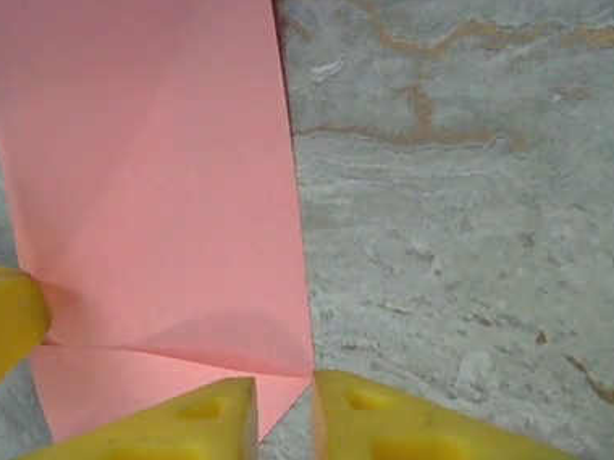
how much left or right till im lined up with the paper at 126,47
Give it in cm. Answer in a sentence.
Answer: In the left-right direction, the paper at 126,47 is displaced from the claw by 3.7 cm left.
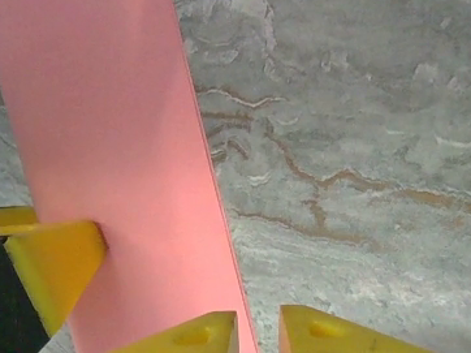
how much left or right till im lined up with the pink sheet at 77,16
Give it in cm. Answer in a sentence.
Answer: In the left-right direction, the pink sheet at 77,16 is displaced from the claw by 6.5 cm left.
